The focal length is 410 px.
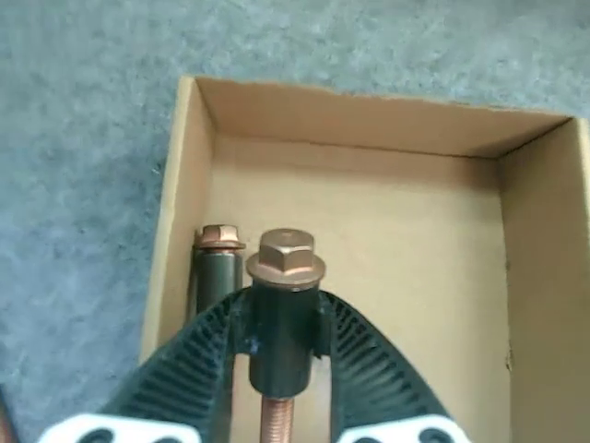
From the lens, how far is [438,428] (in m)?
0.075

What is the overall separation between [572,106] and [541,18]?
55mm

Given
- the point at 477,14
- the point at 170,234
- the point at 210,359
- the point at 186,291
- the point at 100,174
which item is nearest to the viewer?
the point at 210,359

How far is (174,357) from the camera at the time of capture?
9.2 centimetres

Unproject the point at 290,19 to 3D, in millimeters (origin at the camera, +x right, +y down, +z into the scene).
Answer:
(-7, -103, 212)

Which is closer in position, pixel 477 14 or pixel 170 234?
pixel 170 234

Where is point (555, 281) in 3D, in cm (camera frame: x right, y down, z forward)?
(9.9, 2.4, 16.5)

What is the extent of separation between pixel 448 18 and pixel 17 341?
0.837ft

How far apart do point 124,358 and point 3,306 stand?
0.053 m

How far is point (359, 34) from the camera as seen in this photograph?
216 mm

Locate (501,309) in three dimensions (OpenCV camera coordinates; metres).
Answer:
(0.091, 0.040, 0.192)

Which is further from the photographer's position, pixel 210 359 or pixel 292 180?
pixel 292 180

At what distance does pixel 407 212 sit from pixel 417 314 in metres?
0.047

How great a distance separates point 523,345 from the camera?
180mm

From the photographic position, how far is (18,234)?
0.173m

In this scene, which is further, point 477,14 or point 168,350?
point 477,14

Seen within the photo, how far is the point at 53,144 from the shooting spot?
182 millimetres

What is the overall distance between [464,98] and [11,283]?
0.225 metres

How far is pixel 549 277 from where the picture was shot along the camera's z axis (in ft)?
0.553

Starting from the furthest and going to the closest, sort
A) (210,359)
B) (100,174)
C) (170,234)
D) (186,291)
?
(100,174) > (186,291) > (170,234) > (210,359)

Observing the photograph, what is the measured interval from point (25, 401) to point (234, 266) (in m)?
0.096

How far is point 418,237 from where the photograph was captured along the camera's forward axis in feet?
0.637

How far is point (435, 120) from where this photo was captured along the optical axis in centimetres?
16.9
